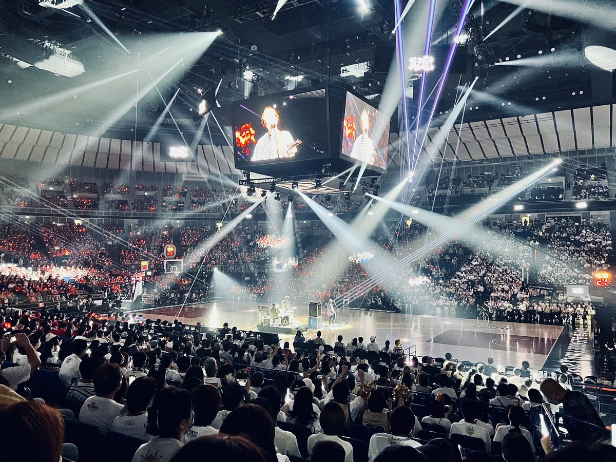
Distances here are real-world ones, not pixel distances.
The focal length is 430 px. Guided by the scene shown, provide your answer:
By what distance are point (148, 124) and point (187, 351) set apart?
70.2 ft

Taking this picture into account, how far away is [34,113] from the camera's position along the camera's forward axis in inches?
979

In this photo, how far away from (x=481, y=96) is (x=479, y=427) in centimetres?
1647

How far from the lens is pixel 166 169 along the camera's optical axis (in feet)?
129

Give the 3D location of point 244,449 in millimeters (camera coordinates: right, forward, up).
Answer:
(-158, 1074, -544)

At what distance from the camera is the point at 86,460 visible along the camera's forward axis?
318 cm

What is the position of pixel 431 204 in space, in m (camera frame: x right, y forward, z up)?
(9.21, 32.09, 2.00)

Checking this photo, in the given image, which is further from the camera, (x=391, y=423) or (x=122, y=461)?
(x=391, y=423)

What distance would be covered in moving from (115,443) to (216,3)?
1299 cm

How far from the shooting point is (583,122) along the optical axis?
87.6 feet

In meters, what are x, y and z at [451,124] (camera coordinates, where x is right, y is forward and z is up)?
(6.97, 20.91, 5.15)

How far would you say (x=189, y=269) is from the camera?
106 feet

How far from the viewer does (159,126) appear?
27.2 m

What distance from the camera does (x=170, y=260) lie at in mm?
30297

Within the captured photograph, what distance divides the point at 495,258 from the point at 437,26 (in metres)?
18.2

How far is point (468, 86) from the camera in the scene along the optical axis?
686 inches

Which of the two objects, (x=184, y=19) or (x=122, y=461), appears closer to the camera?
(x=122, y=461)

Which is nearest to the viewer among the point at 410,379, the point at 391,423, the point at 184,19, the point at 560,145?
the point at 391,423

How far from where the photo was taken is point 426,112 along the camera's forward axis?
17.4 metres

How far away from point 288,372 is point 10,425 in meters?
5.97

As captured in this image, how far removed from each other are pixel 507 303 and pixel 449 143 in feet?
45.9

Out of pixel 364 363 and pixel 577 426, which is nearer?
pixel 577 426

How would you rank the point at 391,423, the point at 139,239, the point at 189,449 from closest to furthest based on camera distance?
the point at 189,449
the point at 391,423
the point at 139,239
